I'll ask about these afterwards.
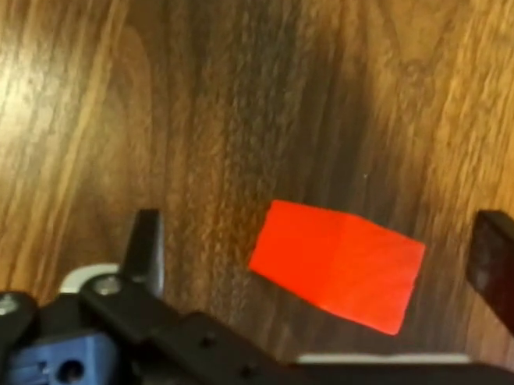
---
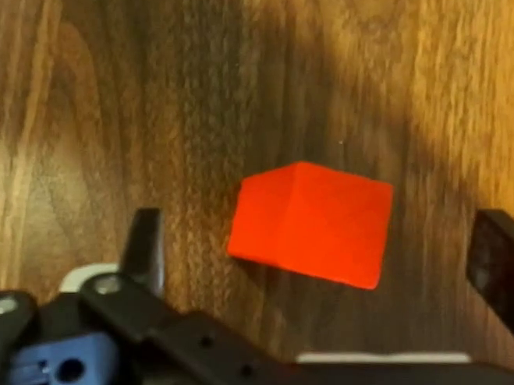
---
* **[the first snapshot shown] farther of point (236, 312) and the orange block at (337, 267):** Point (236, 312).
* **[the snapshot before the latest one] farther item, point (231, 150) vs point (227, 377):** Point (231, 150).
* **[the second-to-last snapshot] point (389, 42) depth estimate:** 24.3 cm.
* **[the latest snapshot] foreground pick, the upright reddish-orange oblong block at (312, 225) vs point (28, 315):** Point (28, 315).
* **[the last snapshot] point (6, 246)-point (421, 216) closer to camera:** Point (6, 246).
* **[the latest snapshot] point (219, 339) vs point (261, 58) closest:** Point (219, 339).
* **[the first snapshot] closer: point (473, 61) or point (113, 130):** Point (113, 130).
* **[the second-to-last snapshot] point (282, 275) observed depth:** 19.8 cm.
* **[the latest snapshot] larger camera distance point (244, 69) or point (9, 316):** Point (244, 69).
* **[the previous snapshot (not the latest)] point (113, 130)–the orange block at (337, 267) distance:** 9.4 cm.
